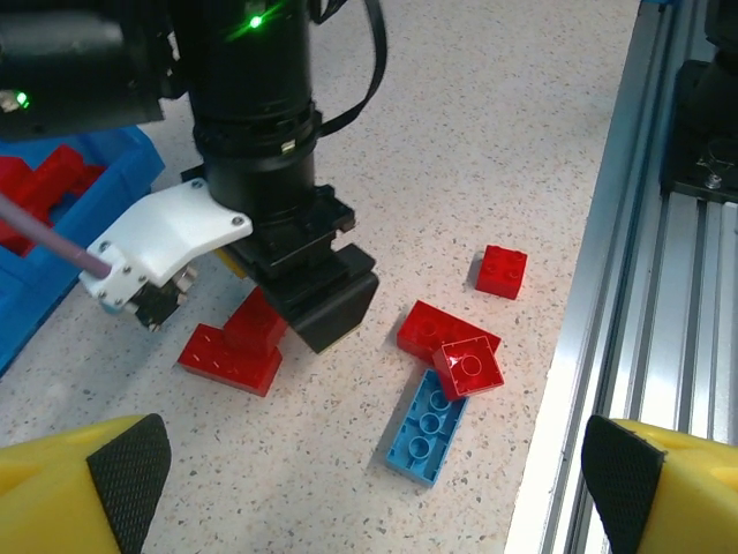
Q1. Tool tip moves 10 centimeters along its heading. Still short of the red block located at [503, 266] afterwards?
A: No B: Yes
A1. B

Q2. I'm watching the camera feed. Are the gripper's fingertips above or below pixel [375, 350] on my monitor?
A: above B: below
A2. B

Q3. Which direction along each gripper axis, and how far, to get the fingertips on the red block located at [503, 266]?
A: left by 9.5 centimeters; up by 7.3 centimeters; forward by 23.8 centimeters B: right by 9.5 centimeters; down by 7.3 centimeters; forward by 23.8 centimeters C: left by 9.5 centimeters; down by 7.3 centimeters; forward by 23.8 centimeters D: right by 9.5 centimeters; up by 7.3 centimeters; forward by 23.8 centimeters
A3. B

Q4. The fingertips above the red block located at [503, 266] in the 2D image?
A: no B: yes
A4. A

